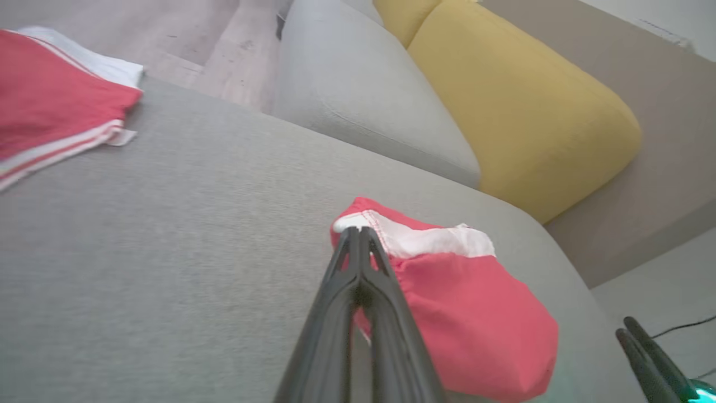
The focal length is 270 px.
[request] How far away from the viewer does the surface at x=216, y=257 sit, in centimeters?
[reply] Approximately 21.2cm.
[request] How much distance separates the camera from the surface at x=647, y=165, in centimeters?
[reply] Roughly 75.6cm.
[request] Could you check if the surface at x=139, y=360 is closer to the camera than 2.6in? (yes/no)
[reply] no
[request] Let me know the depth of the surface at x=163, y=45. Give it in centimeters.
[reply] Approximately 98.6cm.
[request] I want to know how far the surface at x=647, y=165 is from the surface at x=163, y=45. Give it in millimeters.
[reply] About 1661mm.
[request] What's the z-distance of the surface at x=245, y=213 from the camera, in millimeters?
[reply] 249mm.
